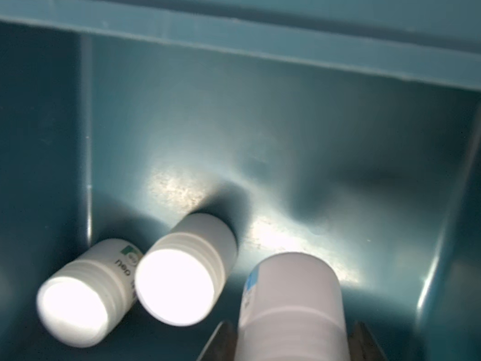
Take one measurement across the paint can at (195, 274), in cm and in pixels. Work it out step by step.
Real size ≈ 3.4 cm
Edges: (154, 244), (221, 294)
Apparent size = sqrt((221 - 154)^2 + (294 - 244)^2) = 84 px
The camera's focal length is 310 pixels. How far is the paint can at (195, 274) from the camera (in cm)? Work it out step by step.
Depth = focal length * real size / apparent size = 310 * 3.4 / 84 = 12.5 cm
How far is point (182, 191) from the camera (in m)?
0.149
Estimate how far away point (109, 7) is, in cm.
6.4
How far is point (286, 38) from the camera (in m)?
0.061
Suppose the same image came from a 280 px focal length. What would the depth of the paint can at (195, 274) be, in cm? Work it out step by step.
Depth = focal length * real size / apparent size = 280 * 3.4 / 84 = 11.3 cm
